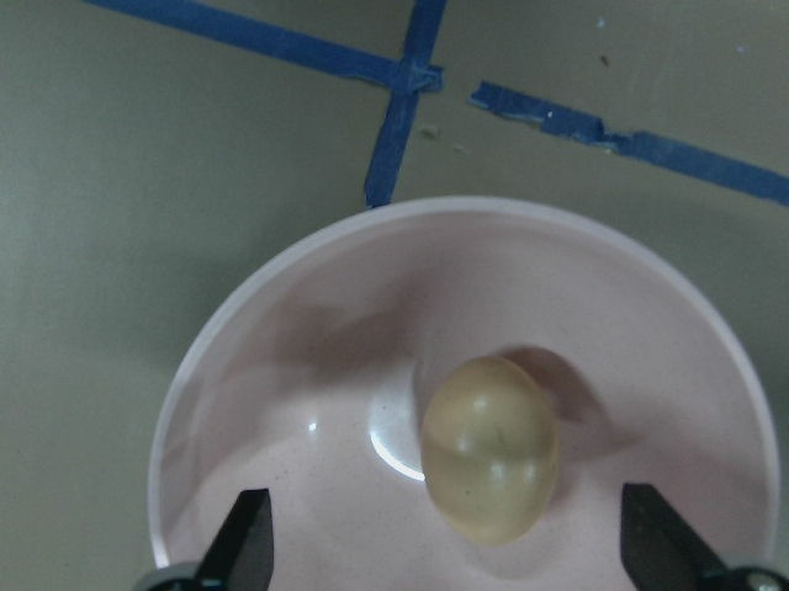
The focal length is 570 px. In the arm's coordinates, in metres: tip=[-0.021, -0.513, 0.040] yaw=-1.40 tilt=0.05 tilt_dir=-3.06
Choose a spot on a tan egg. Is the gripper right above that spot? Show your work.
Tan egg: at (488, 445)
Spot straight below the gripper: (440, 489)
Offset right in the image ≈ 0.014 m
Offset up in the image ≈ 0.015 m
Image right, in the arm's axes = (cos(yaw), sin(yaw)) = (cos(-1.40), sin(-1.40)) = (0.170, -0.985)
Image up, in the arm's axes = (-sin(yaw), cos(yaw)) = (0.985, 0.170)
Move = offset right × image right + offset up × image up = 0.014 × (0.170, -0.985) + 0.015 × (0.985, 0.170) = (0.017, -0.011) m
Goal = tip + move = (-0.021, -0.513) + (0.017, -0.011) = (-0.004, -0.524) m
Distance to move = √(0.017² + (-0.011)²) = 0.02025 m
Lined up (within 0.02 m)? 0.02025 ≥ 0.02, so no
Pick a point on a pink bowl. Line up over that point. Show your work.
Pink bowl: at (245, 369)
Spot straight below the gripper: (440, 489)
Offset right in the image ≈ -0.055 m
Offset up in the image ≈ 0.038 m
Image right, in the arm's axes = (cos(yaw), sin(yaw)) = (cos(-1.40), sin(-1.40)) = (0.170, -0.985)
Image up, in the arm's axes = (-sin(yaw), cos(yaw)) = (0.985, 0.170)
Move = offset right × image right + offset up × image up = -0.055 × (0.170, -0.985) + 0.038 × (0.985, 0.170) = (0.028, 0.061) m
Goal = tip + move = (-0.021, -0.513) + (0.028, 0.061) = (0.007, -0.452) m
Distance to move = √(0.028² + 0.061²) = 0.067 m
Lined up before moving (within 0.02 m)? 0.067 ≥ 0.02, so no
